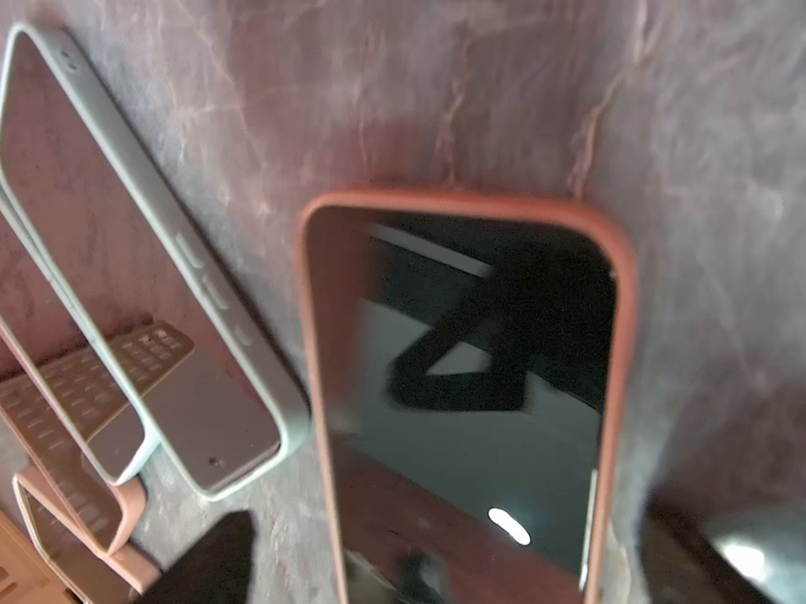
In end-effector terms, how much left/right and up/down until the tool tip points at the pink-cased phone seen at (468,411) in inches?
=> Right: 0.2 in, then up: 0.7 in
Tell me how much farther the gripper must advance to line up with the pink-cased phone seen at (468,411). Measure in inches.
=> Approximately 0.7 in
